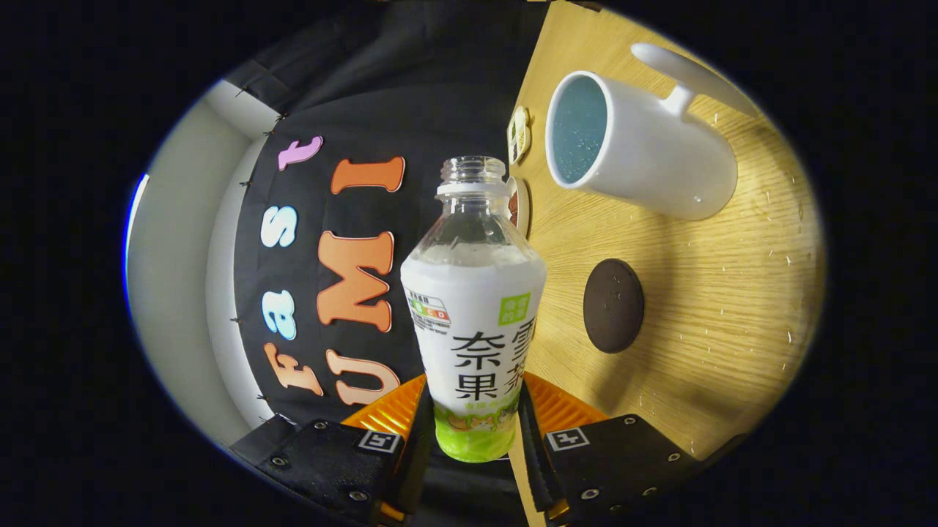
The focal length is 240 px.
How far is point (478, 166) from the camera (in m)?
0.088
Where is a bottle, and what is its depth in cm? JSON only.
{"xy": [473, 269], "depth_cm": 7.7}
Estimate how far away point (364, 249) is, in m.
0.733
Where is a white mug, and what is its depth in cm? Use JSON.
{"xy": [656, 148], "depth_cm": 6.2}
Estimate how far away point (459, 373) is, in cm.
9.2
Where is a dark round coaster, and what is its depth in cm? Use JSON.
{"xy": [613, 297], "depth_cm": 20.9}
